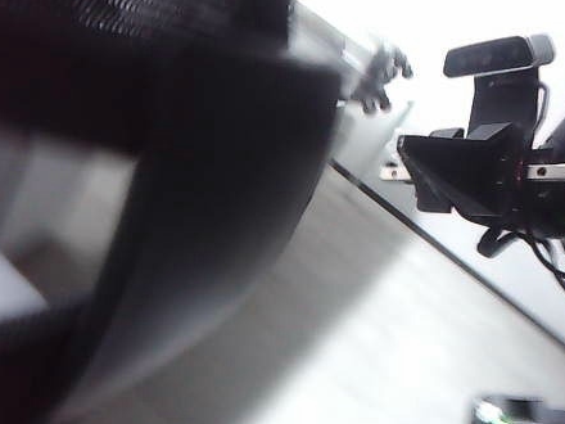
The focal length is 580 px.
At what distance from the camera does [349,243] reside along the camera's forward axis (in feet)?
10.18

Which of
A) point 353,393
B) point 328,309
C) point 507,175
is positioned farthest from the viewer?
point 328,309

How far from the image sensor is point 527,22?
239.3cm

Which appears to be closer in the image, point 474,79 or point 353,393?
point 474,79

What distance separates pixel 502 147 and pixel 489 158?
0.01 meters

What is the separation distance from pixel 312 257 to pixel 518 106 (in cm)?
240.0

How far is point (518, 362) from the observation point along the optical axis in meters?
2.70

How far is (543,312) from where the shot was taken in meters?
2.98

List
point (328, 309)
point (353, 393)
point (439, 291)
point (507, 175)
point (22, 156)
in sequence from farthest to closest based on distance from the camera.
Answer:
point (439, 291)
point (328, 309)
point (353, 393)
point (22, 156)
point (507, 175)

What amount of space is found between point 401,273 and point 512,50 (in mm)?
2702

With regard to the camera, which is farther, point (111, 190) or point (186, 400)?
point (111, 190)

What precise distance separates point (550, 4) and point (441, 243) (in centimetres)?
151.9

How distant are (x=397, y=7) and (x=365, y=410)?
1.74 m

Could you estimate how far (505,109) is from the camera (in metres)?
0.41

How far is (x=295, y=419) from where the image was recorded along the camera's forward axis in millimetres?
1755

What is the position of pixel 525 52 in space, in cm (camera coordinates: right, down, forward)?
(16.5, -10.8, 39.2)

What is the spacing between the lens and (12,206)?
1.56 m

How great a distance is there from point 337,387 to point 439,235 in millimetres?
1716

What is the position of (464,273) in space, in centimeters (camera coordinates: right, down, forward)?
(107.6, 36.0, 336.9)

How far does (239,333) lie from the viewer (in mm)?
2009

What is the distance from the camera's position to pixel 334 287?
8.586 ft

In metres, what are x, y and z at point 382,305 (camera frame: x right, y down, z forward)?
(0.459, 0.430, 2.647)

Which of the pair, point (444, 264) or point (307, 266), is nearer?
point (307, 266)
